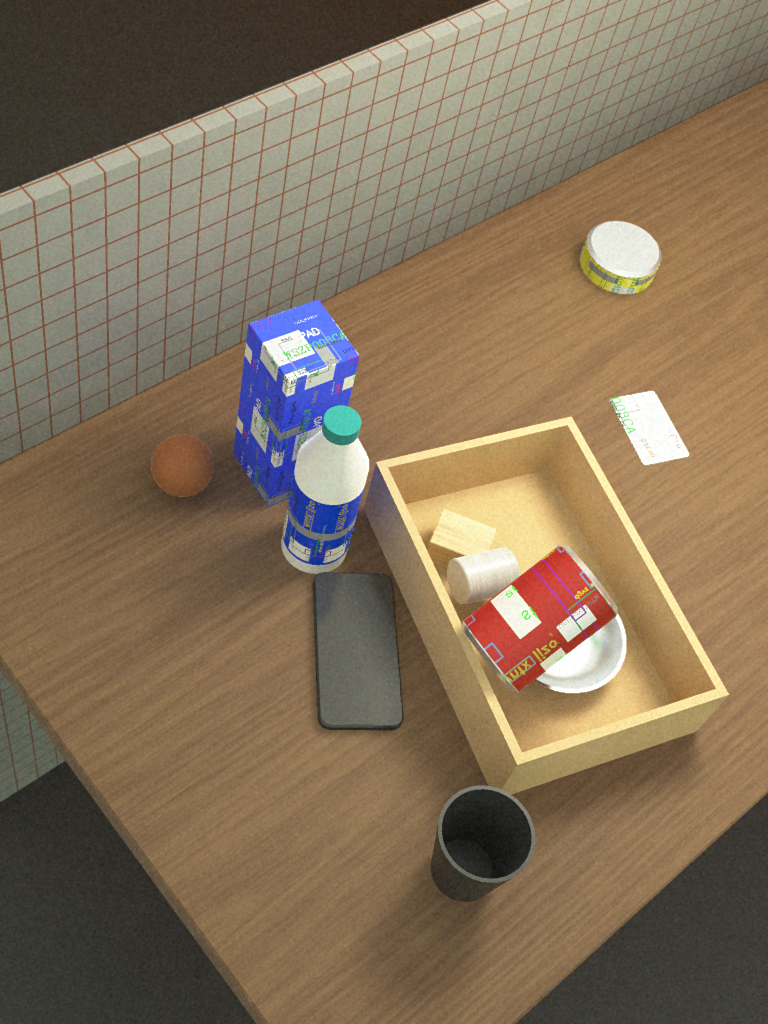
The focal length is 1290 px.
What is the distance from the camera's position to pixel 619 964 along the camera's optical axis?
1.931m

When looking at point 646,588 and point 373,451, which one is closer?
point 646,588

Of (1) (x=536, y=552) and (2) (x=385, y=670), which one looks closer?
(2) (x=385, y=670)

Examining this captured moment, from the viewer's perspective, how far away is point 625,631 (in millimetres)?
1178

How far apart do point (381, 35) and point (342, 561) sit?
2.230 metres

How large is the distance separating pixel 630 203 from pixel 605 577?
52.4cm

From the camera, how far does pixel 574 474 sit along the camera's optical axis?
1.218 metres

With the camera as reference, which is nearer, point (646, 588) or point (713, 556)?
point (646, 588)

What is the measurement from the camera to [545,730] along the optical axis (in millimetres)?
1109

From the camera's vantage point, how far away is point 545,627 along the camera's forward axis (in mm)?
1026

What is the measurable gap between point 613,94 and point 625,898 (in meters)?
0.982

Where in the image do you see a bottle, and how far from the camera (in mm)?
(325, 494), 1058 mm

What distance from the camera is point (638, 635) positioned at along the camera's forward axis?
3.858 ft

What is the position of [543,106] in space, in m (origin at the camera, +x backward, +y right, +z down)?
(-1.483, 0.183, -0.465)

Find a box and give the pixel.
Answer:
(289, 392)

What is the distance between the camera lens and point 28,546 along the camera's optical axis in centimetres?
112.9

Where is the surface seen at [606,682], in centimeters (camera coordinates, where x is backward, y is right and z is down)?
(-111.5, 19.2, 14.7)

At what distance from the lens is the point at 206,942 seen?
3.183 feet

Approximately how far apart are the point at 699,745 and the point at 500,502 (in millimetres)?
289
